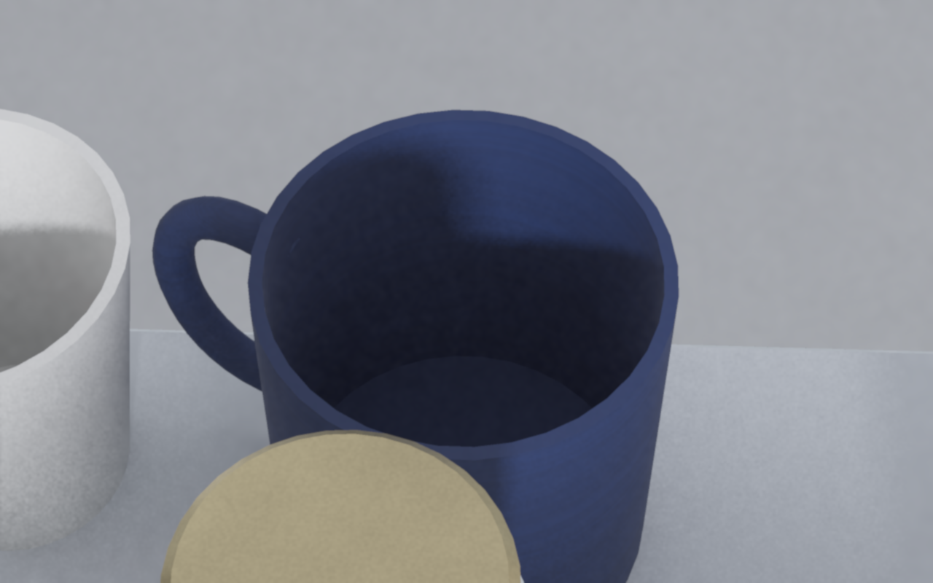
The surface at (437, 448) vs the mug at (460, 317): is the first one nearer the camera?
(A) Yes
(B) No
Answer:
A
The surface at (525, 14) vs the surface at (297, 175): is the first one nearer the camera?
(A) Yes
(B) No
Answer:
B
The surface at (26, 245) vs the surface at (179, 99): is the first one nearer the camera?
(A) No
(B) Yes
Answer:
B
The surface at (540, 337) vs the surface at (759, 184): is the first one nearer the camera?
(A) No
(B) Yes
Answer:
B
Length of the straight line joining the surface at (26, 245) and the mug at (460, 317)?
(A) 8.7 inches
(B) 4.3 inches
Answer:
B
